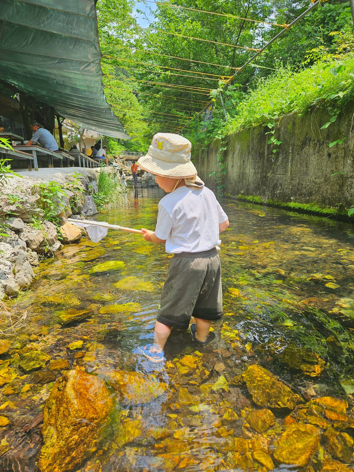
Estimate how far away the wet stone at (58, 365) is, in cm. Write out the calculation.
Endpoints: (48, 366), (69, 363)
Physical span: about 12.9 cm
Apparent span = sqrt((69 - 48)^2 + (366 - 363)^2) = 21 px
Focal length: about 280 px
Distance = focal length * physical span / apparent span = 280 * 12.9 / 21 = 172.0 cm
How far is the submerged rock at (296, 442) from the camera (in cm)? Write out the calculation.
Endpoints: (276, 442), (319, 442)
Physical span: about 18.3 cm
Apparent span = 319 - 276 = 43 px
Distance = focal length * physical span / apparent span = 280 * 18.3 / 43 = 119.2 cm
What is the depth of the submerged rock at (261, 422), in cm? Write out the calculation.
Endpoints: (250, 426), (272, 412)
Physical span: about 12.0 cm
Apparent span = sqrt((272 - 250)^2 + (426 - 412)^2) = 26 px
Distance = focal length * physical span / apparent span = 280 * 12.0 / 26 = 129.2 cm
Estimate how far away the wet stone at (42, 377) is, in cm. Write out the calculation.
Endpoints: (31, 377), (56, 376)
Physical span: about 13.7 cm
Apparent span = sqrt((56 - 31)^2 + (377 - 376)^2) = 25 px
Distance = focal length * physical span / apparent span = 280 * 13.7 / 25 = 153.4 cm
